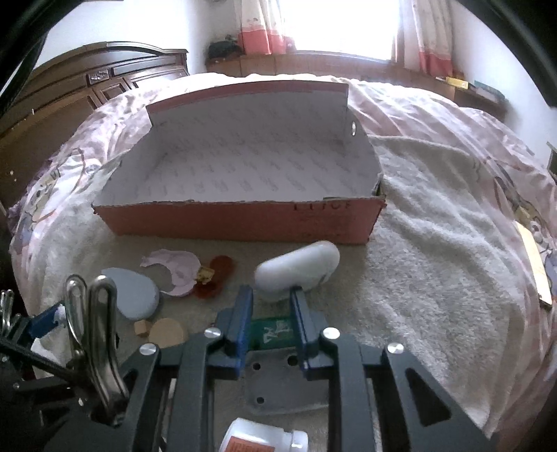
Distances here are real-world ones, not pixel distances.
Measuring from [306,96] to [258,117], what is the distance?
67 mm

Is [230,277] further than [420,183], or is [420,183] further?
[420,183]

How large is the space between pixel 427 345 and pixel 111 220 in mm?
308

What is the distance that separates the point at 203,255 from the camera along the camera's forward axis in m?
0.176

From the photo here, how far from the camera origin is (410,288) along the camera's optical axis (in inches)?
5.46

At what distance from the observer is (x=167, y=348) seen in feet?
0.233

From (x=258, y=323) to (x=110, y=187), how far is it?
22.2 centimetres

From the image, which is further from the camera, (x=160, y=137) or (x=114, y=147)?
(x=114, y=147)

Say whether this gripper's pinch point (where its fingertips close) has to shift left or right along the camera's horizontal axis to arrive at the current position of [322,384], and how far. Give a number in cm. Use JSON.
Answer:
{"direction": "right", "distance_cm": 3.1}

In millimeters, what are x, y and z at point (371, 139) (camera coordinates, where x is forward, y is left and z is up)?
(262, -148, 144)

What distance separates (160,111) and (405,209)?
331mm

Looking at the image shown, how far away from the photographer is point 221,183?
0.744ft

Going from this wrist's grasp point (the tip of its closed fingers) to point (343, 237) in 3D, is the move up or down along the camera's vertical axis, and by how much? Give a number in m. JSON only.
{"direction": "up", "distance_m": 0.037}

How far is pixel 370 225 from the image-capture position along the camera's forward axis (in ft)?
0.488

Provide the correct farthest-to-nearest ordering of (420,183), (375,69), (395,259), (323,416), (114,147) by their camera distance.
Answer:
(375,69)
(114,147)
(420,183)
(395,259)
(323,416)

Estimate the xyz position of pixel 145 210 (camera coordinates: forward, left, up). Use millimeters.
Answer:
(158, 105, 23)

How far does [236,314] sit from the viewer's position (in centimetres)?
9.2

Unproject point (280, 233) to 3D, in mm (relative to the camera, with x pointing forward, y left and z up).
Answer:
(164, -9, 3)

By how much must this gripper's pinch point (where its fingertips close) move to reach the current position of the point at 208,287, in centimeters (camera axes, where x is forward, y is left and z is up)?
(1.9, 4.6, 0.0)

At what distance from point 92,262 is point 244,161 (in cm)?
22.3

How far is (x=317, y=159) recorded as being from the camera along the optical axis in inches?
9.37

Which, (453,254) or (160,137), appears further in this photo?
(160,137)

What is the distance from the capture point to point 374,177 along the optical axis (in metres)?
0.156

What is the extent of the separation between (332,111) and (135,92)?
2.520 ft

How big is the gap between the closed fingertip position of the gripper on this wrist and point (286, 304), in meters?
0.023

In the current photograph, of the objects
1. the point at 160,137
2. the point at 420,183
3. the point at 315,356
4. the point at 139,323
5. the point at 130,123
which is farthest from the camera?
the point at 130,123

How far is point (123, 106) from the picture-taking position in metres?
0.497
